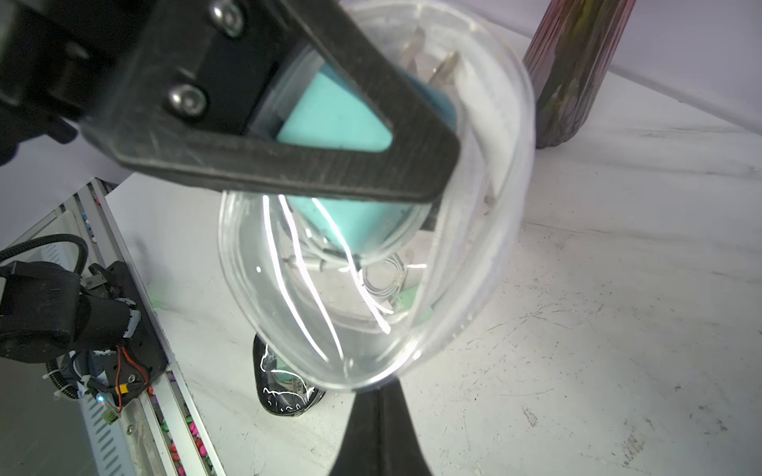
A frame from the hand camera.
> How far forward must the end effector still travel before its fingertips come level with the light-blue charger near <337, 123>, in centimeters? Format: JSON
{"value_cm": 0.8}
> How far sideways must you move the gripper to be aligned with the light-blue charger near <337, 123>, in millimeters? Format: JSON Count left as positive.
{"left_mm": 10}
